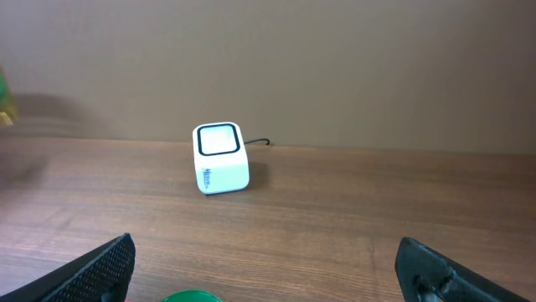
**Question:** gap between jaw tips and the white scanner at pixel (220, 156)? Tell me briefly.
**Answer:** Something like 38 cm.

